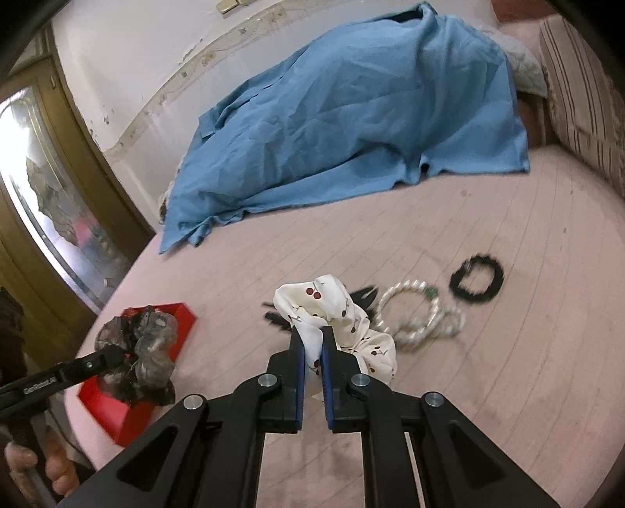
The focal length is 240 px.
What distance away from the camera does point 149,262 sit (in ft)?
2.20

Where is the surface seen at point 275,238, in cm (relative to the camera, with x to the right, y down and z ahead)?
(-5.7, -5.4, 41.4)

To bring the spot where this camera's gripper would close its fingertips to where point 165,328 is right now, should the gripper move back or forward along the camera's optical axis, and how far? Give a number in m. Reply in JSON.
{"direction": "forward", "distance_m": 0.042}

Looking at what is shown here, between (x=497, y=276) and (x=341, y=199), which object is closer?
(x=497, y=276)

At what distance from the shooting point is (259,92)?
1.924ft

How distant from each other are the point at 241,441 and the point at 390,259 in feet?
0.83

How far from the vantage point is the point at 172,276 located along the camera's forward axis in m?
0.50

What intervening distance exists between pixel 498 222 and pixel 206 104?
3.218 feet

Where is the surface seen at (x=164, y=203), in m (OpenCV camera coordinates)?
(-0.516, -0.237, 0.727)

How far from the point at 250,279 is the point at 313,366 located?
25.7 cm

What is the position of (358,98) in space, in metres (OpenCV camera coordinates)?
(0.091, -0.314, 0.352)

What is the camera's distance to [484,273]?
0.20 metres

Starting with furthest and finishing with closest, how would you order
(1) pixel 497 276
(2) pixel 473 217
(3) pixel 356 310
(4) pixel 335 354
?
(2) pixel 473 217, (1) pixel 497 276, (3) pixel 356 310, (4) pixel 335 354

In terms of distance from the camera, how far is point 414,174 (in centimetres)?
37.1

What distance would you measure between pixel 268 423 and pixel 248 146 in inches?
21.38

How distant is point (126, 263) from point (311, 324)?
4.322ft

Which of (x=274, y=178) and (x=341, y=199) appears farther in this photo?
(x=274, y=178)

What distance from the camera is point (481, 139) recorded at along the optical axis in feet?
1.01

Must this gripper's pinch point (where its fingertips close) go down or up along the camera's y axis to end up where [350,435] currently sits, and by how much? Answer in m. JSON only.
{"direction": "down", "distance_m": 0.089}

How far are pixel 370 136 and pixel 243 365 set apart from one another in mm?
420

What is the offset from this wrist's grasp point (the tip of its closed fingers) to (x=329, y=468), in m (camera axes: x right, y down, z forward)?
(0.015, 0.111, 0.003)

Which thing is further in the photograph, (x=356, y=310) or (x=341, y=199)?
(x=341, y=199)

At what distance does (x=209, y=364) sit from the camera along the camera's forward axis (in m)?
0.26

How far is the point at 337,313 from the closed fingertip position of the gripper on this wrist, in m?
0.02

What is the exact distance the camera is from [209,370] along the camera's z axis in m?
0.25

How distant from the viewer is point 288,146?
1.460ft

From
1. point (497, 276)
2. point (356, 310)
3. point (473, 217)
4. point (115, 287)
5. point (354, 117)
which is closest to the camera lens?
point (356, 310)
